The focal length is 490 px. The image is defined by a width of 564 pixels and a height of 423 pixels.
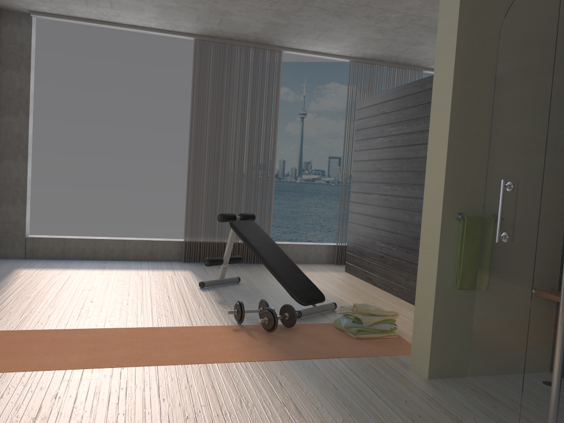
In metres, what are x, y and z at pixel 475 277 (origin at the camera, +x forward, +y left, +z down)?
(2.78, -1.10, 0.38)

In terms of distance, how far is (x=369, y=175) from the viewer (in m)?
5.61

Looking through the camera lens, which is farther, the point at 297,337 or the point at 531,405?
the point at 297,337

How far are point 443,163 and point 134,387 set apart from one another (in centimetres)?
206

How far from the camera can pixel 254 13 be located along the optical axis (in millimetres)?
4960

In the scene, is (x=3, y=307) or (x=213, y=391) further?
(x=3, y=307)

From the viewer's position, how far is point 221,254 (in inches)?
243

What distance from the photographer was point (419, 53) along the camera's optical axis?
6041mm

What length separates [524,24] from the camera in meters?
2.26

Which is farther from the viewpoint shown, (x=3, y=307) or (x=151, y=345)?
(x=3, y=307)

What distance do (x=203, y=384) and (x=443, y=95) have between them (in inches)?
81.9

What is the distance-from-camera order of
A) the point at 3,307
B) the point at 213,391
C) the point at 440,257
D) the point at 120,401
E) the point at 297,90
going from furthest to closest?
the point at 297,90 → the point at 3,307 → the point at 440,257 → the point at 213,391 → the point at 120,401

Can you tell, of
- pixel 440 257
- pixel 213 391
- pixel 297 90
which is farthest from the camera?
pixel 297 90

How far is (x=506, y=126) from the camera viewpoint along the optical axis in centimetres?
234

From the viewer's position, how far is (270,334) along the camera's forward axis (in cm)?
347

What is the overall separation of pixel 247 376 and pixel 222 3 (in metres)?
3.57

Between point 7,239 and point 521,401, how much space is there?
5.40 m

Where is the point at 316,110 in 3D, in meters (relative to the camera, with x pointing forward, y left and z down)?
(35.47, -2.50, -7.34)

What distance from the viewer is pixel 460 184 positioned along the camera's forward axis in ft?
9.15

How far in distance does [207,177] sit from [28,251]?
7.32ft

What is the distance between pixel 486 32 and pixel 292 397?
2.26 meters

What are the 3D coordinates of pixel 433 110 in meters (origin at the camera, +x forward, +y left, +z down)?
(2.89, -0.90, -0.59)

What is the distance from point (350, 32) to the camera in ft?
17.7
